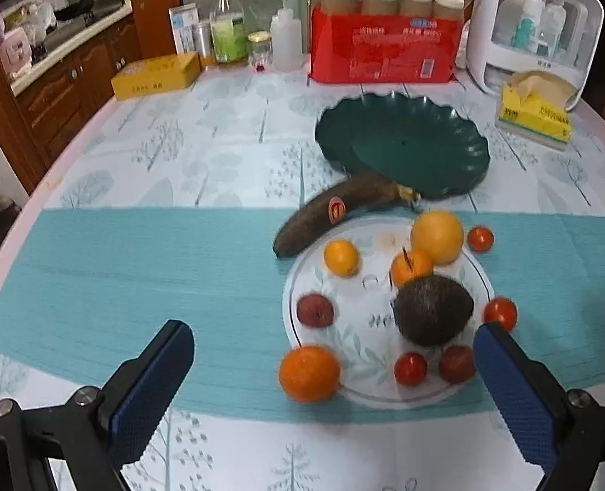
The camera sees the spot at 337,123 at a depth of forty-seven centimetres.
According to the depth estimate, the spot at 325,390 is twenty-three centimetres from the camera.
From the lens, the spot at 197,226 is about thirty-eight centimetres away.
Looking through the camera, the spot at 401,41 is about fifty centimetres away.
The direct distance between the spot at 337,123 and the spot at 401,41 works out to twenty-two centimetres.
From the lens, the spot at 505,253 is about thirty-three centimetres away.
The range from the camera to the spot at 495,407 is twenty-three centimetres.
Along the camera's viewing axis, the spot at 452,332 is twenty-four centimetres out.
